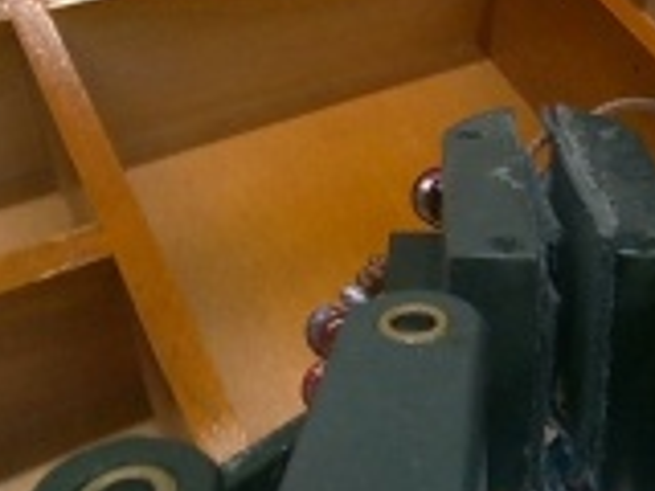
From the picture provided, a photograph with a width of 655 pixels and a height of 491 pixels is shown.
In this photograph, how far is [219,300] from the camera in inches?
8.37

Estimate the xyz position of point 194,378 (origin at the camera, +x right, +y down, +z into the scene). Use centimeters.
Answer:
(-2.0, 2.1, 14.7)

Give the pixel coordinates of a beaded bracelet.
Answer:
(329,329)

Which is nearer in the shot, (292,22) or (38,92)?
(38,92)

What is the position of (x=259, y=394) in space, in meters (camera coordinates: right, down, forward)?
(-0.014, 0.032, 0.200)

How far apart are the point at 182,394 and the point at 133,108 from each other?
3.89 inches

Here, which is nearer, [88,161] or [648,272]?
[648,272]

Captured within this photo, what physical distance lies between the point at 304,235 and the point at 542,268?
0.15 meters

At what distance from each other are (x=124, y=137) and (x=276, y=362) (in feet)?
0.23

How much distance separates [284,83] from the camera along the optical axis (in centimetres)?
23.8

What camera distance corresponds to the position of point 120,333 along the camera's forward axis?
0.18 metres

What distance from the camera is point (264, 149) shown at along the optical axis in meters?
0.24

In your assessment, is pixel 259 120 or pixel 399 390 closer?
pixel 399 390

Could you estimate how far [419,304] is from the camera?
2.99 inches

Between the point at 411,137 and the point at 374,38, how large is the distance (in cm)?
2.9

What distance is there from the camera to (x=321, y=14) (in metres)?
0.23

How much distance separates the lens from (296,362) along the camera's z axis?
0.20 metres

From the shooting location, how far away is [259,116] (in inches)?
9.53
